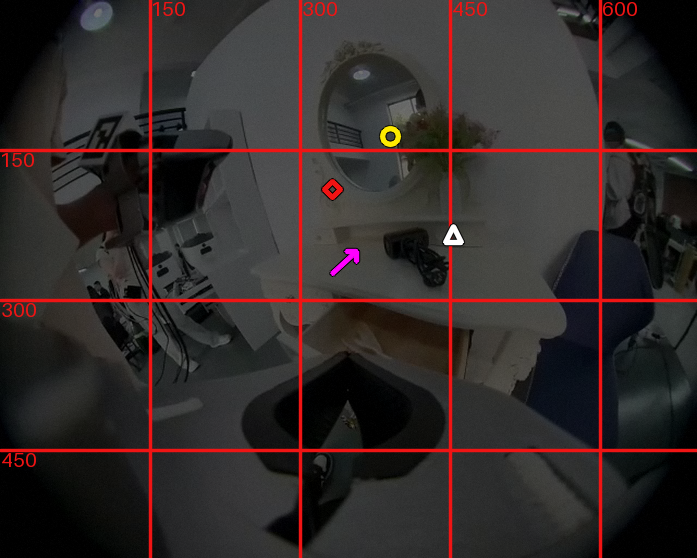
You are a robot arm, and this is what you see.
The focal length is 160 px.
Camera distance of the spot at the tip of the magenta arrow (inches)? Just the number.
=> 23.8
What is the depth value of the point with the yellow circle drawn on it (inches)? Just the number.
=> 19.1
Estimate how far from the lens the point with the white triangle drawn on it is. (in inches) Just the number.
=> 17.4
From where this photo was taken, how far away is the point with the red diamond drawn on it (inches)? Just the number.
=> 27.9
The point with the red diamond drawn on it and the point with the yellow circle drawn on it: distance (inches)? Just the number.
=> 13.1
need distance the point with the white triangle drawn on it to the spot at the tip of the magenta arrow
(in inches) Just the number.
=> 13.0
